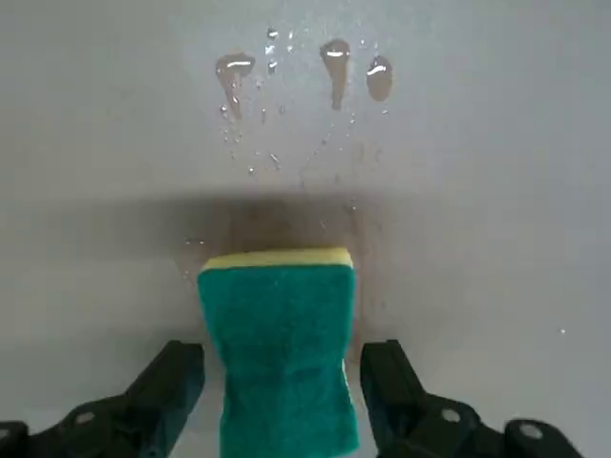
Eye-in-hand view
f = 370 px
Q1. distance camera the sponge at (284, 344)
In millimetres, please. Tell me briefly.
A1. I'd say 153 mm.

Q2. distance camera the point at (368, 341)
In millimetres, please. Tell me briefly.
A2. I'd say 198 mm.

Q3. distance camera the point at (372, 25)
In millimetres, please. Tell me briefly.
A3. I'd say 160 mm.

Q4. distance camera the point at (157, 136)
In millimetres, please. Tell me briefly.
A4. I'd say 168 mm.

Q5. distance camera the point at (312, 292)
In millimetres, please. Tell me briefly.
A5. I'd say 148 mm.

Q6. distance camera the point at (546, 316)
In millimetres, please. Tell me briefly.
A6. I'd say 199 mm.

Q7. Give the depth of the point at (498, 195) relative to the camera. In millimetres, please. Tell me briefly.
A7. Around 181 mm.

